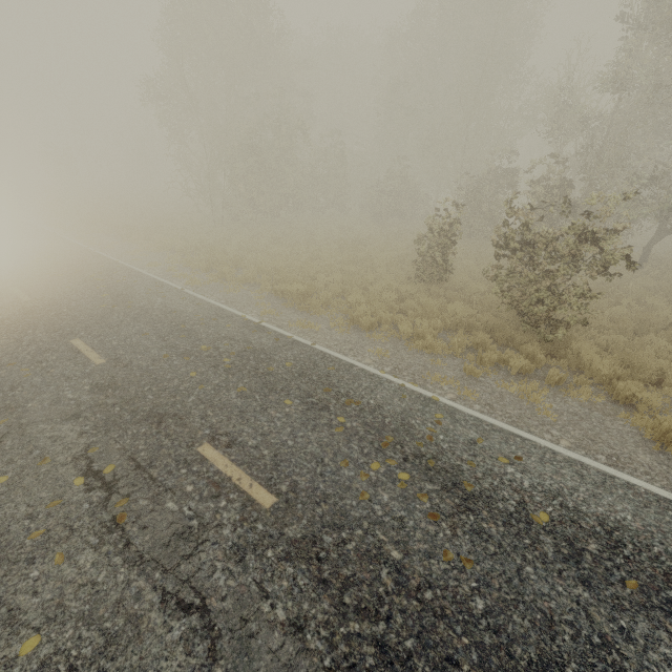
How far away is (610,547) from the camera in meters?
3.91

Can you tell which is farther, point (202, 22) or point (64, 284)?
point (202, 22)

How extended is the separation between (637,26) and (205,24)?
23.3 meters

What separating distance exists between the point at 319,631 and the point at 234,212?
21333mm

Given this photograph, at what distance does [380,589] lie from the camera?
338cm

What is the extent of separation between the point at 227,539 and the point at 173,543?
575 mm

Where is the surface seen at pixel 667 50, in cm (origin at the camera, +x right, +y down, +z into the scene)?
(1239, -1067, 1257)

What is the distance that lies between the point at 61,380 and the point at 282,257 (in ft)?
34.0

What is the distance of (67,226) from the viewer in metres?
20.4

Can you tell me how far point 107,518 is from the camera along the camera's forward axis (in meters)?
3.94

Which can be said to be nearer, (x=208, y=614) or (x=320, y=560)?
(x=208, y=614)

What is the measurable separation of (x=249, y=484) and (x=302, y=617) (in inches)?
65.2

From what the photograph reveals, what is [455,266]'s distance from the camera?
15477 millimetres

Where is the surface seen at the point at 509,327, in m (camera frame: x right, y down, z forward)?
(5.08, -0.26, 9.83)

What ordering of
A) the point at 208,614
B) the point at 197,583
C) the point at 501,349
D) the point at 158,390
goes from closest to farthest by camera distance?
1. the point at 208,614
2. the point at 197,583
3. the point at 158,390
4. the point at 501,349

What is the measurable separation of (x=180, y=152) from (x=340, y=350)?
26.9m

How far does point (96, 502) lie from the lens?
4105mm

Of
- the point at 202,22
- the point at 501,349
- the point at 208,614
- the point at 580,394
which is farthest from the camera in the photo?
the point at 202,22

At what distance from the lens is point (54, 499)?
13.5 feet

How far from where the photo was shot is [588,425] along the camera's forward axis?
617 centimetres

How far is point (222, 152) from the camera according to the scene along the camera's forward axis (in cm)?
1909

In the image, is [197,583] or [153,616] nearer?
[153,616]
